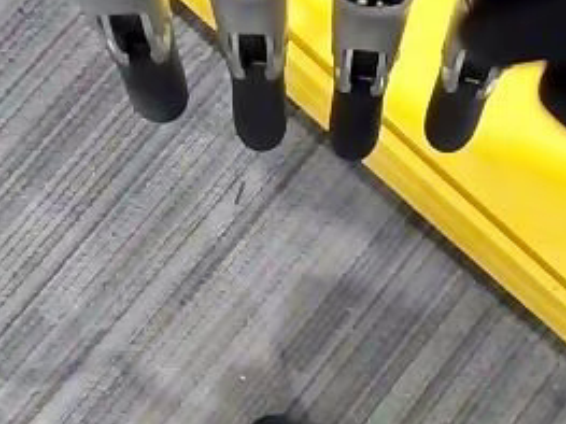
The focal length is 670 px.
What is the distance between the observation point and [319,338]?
2.098ft

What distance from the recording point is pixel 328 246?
656 mm

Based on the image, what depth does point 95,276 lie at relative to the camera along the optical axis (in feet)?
2.141

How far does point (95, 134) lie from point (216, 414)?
293 millimetres

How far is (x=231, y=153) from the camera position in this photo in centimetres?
67.6

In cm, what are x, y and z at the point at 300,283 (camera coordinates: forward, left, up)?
(65.1, -1.7, -6.9)

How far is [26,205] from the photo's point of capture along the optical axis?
66.8 cm

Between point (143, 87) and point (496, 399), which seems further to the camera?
point (496, 399)

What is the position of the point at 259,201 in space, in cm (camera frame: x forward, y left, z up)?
(66.6, 2.2, 1.0)

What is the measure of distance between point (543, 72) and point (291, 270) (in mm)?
589

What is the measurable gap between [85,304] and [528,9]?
2.072 feet

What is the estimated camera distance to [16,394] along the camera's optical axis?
0.629 metres

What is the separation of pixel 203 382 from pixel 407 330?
20.3cm

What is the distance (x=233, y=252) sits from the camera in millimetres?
657

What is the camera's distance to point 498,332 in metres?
0.637

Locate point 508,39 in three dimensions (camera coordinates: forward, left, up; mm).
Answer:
(64, -21, 16)

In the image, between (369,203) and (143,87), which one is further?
(369,203)

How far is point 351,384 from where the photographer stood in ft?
2.065

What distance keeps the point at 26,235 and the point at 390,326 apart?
0.356 meters

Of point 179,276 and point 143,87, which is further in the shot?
point 179,276
